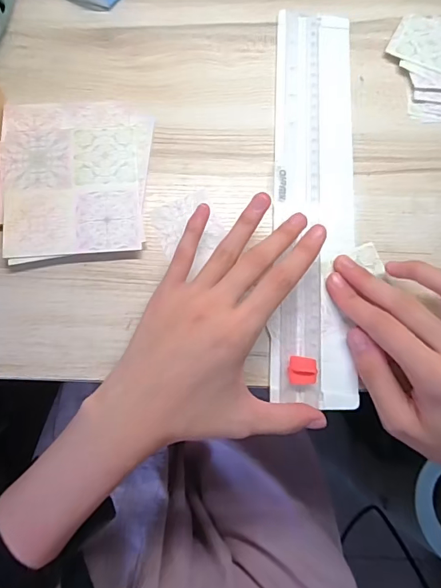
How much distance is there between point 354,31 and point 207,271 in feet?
0.84

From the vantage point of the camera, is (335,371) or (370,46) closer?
(335,371)

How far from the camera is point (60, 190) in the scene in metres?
0.30

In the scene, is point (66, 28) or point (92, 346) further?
point (66, 28)

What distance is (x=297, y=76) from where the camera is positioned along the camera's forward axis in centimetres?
34.3

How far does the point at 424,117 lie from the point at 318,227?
158 millimetres

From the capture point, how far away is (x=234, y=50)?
0.35 meters

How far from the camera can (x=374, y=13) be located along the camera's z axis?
360 millimetres

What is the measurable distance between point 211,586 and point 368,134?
41.1 cm

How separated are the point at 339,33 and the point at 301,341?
26.3 centimetres

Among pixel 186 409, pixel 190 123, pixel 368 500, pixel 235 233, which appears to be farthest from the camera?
pixel 368 500

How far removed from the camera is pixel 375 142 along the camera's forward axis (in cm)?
34.5

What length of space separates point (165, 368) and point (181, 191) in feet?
0.46

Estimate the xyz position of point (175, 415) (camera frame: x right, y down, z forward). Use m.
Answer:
(-0.027, 0.070, 0.257)

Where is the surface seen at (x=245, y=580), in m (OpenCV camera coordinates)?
(0.020, 0.259, 0.426)

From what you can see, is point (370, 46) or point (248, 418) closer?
point (248, 418)

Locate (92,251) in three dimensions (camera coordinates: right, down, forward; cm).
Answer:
(-9.4, -3.2, 30.2)

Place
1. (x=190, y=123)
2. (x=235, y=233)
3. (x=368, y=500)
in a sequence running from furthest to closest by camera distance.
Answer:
(x=368, y=500), (x=190, y=123), (x=235, y=233)

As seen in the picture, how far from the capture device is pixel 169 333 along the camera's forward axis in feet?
0.87

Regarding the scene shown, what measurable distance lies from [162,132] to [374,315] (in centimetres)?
20.7

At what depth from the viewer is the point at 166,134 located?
0.33m

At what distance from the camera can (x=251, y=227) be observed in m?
0.29

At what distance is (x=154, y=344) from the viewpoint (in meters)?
0.27
